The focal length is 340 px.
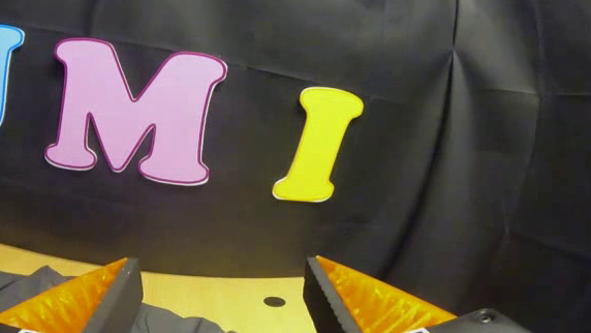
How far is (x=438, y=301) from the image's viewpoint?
0.78 m

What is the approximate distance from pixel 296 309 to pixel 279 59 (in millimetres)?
656

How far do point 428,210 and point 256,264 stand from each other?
19.37 inches

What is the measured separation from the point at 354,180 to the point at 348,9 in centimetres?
48.0

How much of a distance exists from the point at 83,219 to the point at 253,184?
40.8cm

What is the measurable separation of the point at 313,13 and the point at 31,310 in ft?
2.54

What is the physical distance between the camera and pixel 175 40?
58.7cm

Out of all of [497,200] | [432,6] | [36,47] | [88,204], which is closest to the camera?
[36,47]

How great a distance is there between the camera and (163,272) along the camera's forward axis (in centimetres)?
77.1

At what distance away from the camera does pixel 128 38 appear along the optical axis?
1.803 ft

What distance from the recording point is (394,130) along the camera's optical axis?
847 mm

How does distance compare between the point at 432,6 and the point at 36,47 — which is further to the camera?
the point at 432,6

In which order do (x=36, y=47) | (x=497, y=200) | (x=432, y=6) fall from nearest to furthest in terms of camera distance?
(x=36, y=47) → (x=497, y=200) → (x=432, y=6)

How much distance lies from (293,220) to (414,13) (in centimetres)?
71.9

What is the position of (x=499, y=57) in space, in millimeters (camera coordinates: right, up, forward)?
(598, 307, 766)

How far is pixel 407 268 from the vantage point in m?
0.88

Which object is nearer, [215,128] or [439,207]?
[215,128]

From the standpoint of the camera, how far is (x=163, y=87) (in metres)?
0.59

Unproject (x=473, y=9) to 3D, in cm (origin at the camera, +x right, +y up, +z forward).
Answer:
(60.2, 51.4, 83.7)

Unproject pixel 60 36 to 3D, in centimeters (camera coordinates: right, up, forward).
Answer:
(-46.2, 28.6, 49.2)

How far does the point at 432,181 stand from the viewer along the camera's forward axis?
0.89 metres

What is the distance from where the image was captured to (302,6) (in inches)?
26.60

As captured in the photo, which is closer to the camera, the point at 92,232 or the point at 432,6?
the point at 92,232
